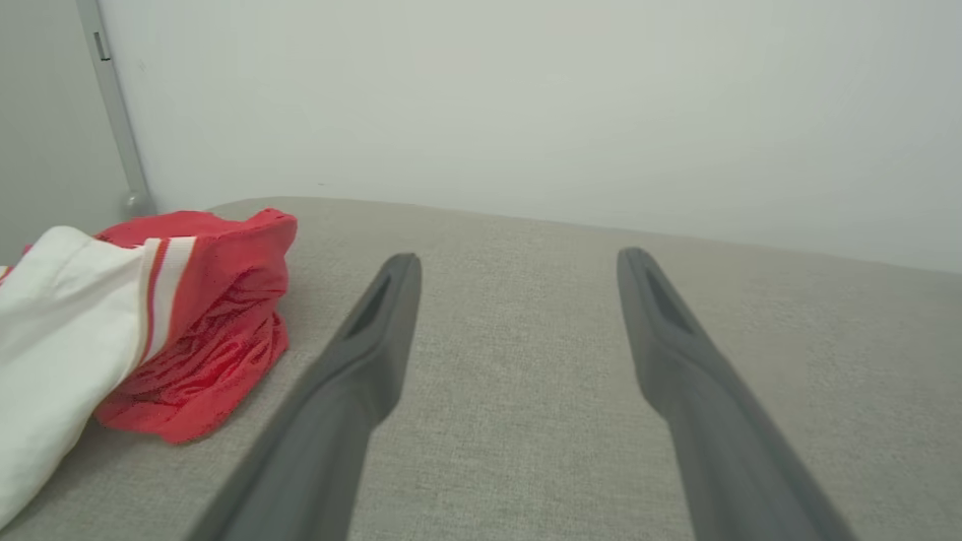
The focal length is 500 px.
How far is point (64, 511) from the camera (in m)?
0.205
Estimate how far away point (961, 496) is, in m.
0.243
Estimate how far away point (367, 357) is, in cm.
8.1
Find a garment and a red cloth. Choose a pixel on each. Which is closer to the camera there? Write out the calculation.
Garment: at (150, 298), depth: about 22.0 cm
Red cloth: at (186, 388), depth: about 24.6 cm
Comparison: 22.0 < 24.6
Closer: garment
